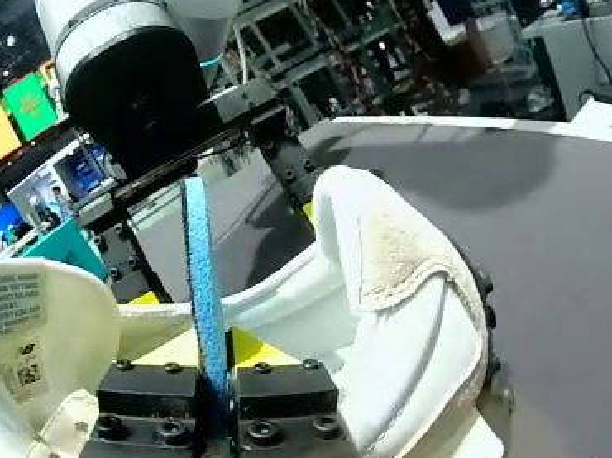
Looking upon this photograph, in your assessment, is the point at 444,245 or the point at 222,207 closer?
the point at 444,245

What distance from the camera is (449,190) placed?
0.300 m

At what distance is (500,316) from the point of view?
164 mm

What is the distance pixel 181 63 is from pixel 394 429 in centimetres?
16.0

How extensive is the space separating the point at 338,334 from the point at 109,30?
157 millimetres

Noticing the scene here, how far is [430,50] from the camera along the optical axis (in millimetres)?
2394

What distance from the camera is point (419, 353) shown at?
81 mm

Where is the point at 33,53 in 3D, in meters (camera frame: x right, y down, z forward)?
(-4.963, -3.314, 4.479)

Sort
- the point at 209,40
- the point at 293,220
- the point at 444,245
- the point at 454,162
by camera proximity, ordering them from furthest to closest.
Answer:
the point at 293,220 → the point at 454,162 → the point at 209,40 → the point at 444,245

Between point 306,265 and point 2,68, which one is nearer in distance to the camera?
point 306,265

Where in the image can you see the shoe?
(411,305)

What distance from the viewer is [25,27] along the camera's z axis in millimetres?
4062

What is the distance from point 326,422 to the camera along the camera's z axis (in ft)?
0.237

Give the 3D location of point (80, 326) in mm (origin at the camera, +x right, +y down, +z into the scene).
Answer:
(-76, 36, 99)

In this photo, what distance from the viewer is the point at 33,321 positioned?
8.6cm

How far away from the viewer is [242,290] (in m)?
0.328

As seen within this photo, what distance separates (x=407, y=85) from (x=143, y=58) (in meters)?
2.925

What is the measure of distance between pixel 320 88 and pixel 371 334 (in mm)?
2474
